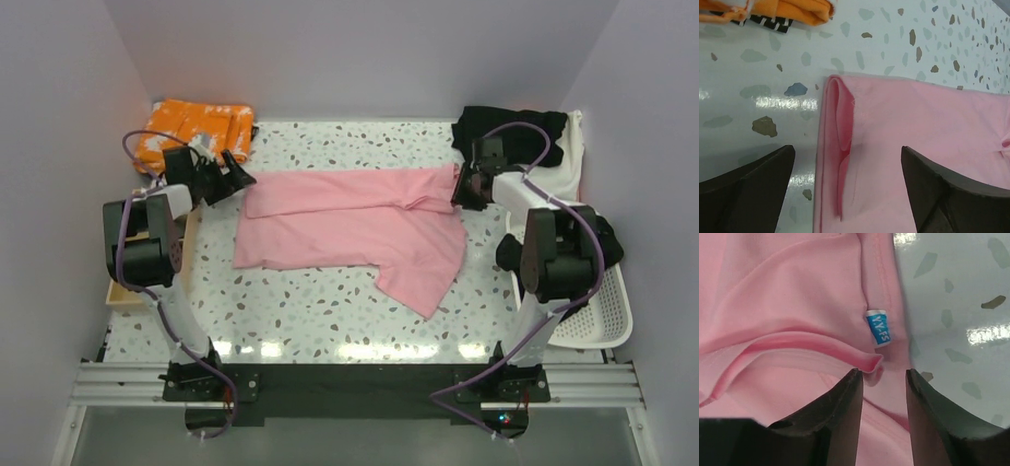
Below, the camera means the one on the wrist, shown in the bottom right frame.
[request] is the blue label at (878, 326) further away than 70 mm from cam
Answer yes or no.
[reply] Yes.
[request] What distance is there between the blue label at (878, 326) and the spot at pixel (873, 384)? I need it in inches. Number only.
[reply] 1.7
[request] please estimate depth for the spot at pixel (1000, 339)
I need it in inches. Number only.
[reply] 6.2
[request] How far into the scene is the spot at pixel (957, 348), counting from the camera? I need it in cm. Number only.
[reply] 16.8
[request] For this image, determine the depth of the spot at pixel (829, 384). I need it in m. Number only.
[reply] 0.197
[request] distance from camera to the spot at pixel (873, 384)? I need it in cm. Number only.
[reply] 18.9
